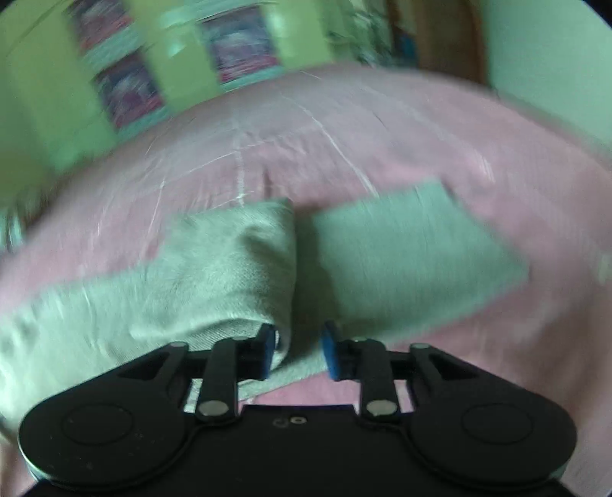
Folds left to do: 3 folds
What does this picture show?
It shows a black gripper in front of a partly folded grey-green cloth on a pink covering, in a blurry room.
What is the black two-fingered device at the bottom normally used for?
Gripping and picking things up
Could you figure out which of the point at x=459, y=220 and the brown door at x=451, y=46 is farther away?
The brown door at x=451, y=46
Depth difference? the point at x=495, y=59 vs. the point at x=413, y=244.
About 106.7 centimetres
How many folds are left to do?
There are 3 folds left to do.
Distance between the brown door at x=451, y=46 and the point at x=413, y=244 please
About 230.0 centimetres
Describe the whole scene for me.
A grey-green piece of cloth, partly folded over, lies on a wide pink covering with pale lines. A black gripper with two blue-tipped fingers is in the foreground. Behind are light green surfaces with dark pinkish-purple panels, and something brown stands near the top right.
